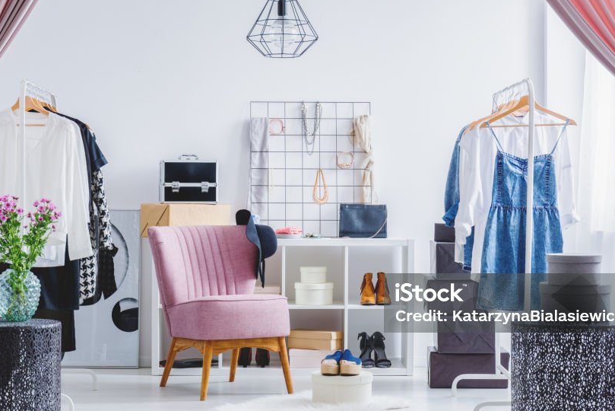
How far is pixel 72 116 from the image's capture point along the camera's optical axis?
16.9 feet

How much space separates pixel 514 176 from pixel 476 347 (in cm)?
126

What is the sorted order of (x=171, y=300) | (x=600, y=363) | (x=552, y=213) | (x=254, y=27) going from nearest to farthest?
1. (x=600, y=363)
2. (x=552, y=213)
3. (x=171, y=300)
4. (x=254, y=27)

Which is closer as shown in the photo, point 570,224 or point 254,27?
point 570,224

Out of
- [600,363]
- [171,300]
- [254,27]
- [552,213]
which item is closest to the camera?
[600,363]

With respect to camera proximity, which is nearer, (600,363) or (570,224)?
(600,363)

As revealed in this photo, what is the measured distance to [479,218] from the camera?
3.69 m

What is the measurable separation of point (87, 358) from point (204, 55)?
2121 mm

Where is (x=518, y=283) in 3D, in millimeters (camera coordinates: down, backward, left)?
(350, -3499, -950)

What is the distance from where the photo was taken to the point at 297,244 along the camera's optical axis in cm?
481

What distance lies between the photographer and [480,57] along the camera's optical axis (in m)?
5.25

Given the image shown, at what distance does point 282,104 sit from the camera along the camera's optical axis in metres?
5.24

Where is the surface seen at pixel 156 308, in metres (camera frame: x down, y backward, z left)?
(0.63, -4.76, 0.92)

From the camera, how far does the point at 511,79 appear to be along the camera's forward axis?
5.24m

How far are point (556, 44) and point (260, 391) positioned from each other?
2905 mm

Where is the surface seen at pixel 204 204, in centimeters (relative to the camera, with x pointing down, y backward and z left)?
(-1, -486, 64)

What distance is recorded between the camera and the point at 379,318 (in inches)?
204

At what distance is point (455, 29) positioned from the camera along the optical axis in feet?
17.2

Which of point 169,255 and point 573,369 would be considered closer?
point 573,369

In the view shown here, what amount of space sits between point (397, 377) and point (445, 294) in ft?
2.00

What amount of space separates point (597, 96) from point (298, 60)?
1.94 meters

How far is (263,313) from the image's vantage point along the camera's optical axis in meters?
4.12

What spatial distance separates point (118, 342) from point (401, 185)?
212 centimetres
